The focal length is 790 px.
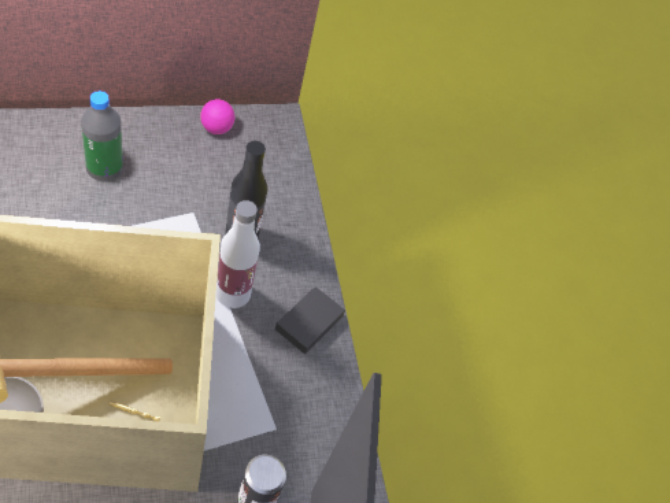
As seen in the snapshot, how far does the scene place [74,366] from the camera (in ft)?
3.616

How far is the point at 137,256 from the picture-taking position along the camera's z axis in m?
1.136

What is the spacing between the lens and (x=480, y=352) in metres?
2.439

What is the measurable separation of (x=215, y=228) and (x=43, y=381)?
0.406 m

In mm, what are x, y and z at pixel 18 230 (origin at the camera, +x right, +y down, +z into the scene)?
(-446, -29, 1075)

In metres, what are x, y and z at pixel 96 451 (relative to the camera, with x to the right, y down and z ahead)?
(-0.307, 0.259, 0.989)

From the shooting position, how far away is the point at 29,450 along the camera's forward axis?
0.984 meters

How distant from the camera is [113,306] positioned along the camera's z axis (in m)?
1.247

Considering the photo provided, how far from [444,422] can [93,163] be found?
133.6 cm

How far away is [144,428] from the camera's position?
93.0cm

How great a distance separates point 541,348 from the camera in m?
2.490

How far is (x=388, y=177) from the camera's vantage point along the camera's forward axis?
9.120ft

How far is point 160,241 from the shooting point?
1.107 metres

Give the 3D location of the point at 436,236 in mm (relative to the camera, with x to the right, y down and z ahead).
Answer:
(332, -49, 2668)
